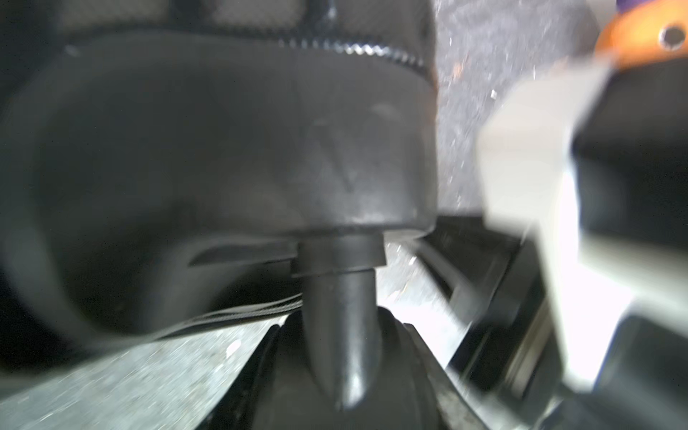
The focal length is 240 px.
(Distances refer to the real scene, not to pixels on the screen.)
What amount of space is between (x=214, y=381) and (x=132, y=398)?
0.066 meters

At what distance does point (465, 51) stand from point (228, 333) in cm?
42.3

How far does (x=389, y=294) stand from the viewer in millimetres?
257

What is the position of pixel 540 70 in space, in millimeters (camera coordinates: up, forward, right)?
(186, 344, 284)

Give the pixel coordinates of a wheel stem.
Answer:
(340, 297)

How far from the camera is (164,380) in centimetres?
21.1

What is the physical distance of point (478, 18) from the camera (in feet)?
1.105

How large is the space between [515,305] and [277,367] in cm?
9.0

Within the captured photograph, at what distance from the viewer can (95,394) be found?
7.95 inches

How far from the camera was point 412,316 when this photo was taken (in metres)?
0.257

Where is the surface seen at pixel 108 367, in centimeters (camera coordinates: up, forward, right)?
(-12.8, 20.6, -20.1)

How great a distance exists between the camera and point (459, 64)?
0.320 metres

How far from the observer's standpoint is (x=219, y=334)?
0.735 ft

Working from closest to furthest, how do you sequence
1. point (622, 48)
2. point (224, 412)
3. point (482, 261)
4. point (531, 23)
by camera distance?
1. point (224, 412)
2. point (482, 261)
3. point (622, 48)
4. point (531, 23)

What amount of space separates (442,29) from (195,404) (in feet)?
1.585

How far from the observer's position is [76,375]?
20.2cm

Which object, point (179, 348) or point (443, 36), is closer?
point (179, 348)

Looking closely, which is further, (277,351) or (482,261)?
(482,261)
